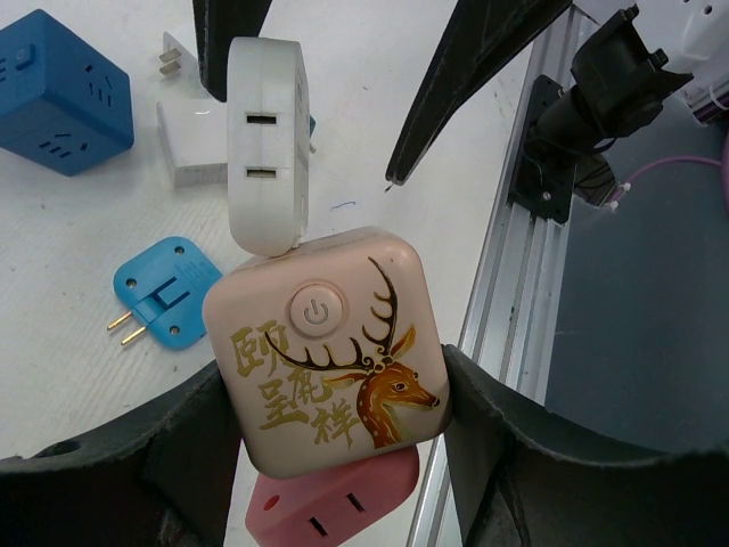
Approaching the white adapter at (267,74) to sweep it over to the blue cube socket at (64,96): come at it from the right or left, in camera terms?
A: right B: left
A

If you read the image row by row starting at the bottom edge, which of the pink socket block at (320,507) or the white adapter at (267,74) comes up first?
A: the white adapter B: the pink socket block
B

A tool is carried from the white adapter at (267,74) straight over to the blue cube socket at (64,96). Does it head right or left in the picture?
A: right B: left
B

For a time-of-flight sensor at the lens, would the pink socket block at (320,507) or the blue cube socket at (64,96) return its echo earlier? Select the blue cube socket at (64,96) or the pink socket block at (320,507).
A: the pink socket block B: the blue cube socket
A

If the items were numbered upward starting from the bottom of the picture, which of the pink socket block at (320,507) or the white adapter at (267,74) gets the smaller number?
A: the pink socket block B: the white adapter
A

